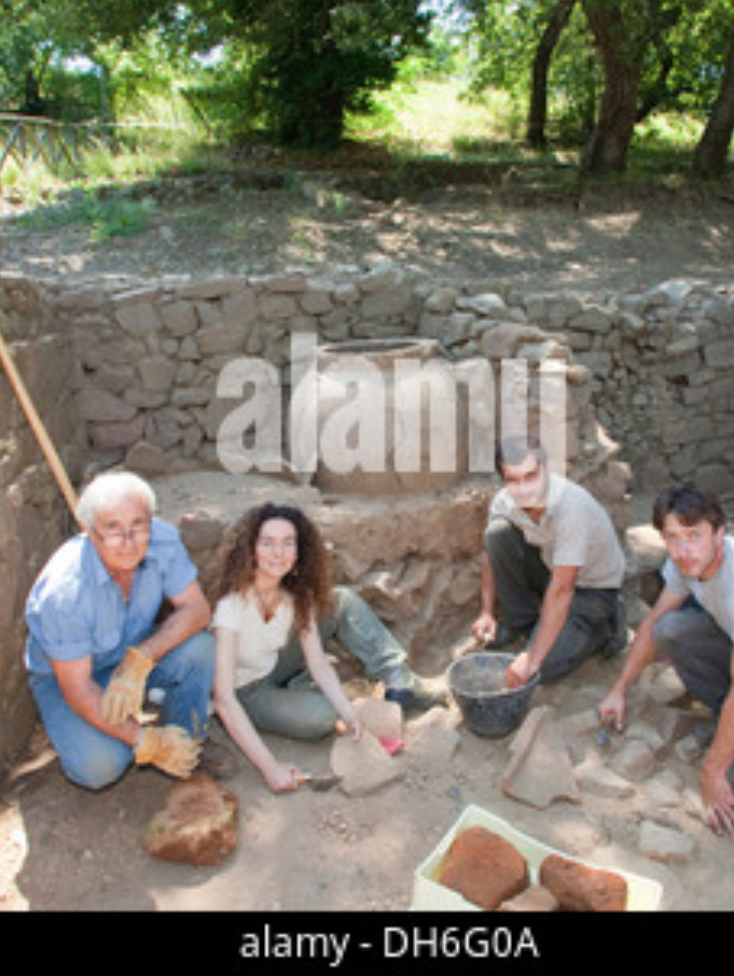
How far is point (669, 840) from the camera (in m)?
2.625
